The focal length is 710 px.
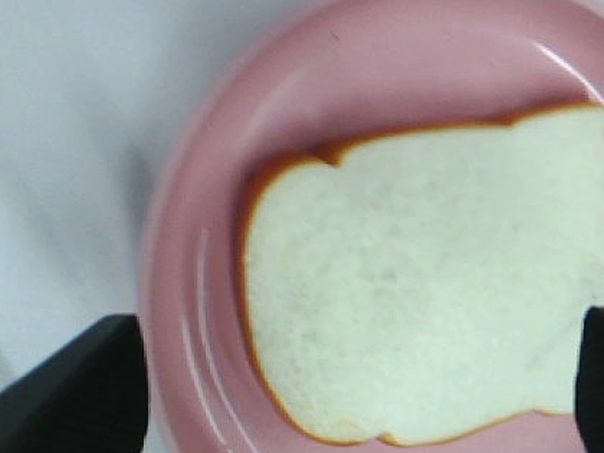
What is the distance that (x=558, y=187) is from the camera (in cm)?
23.0

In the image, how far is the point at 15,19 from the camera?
22.3 cm

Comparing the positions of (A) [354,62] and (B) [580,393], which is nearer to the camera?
(B) [580,393]

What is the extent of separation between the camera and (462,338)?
23.1 centimetres

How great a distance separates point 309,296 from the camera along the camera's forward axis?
22.3cm

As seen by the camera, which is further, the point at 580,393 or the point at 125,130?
the point at 125,130

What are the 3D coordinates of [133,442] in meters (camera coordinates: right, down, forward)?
(-0.026, 0.034, 0.118)

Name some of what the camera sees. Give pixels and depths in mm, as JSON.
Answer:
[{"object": "bread", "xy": [435, 271], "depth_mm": 225}]

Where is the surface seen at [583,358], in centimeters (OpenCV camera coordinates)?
(4.7, 2.2, 11.8)

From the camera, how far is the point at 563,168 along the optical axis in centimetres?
23.1

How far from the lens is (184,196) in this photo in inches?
8.79

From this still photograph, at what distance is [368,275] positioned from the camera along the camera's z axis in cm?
22.2

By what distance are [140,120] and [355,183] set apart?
2.89 inches

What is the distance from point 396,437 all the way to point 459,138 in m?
0.100

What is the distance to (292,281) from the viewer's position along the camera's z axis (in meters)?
0.223

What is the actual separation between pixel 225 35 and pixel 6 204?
0.087m

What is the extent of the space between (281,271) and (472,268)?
62mm
